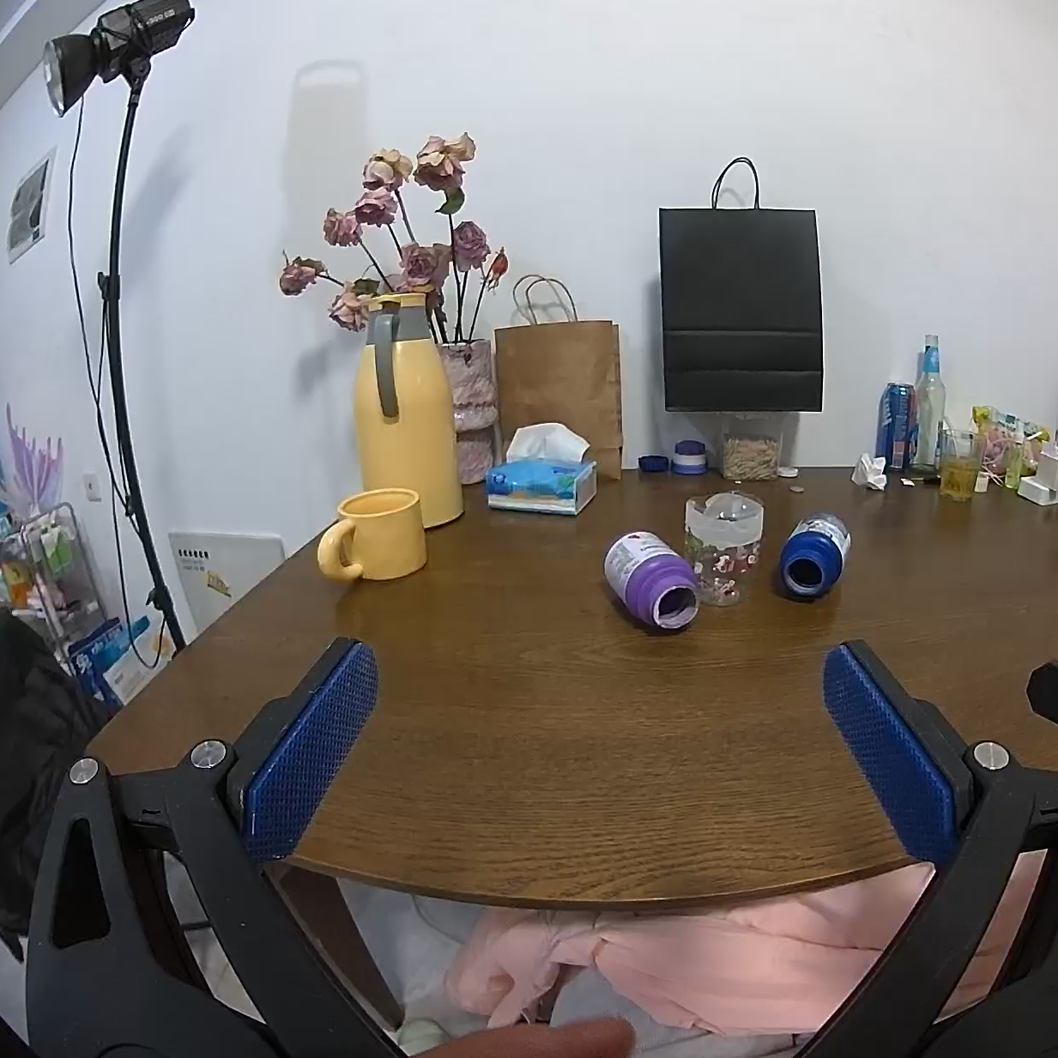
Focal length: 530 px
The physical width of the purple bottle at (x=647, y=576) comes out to sixty millimetres.
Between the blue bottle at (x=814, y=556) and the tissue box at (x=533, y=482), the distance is three hundred ninety-four millimetres.
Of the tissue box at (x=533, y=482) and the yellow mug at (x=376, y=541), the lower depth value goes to the yellow mug.
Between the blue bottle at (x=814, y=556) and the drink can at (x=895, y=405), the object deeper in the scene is the drink can.
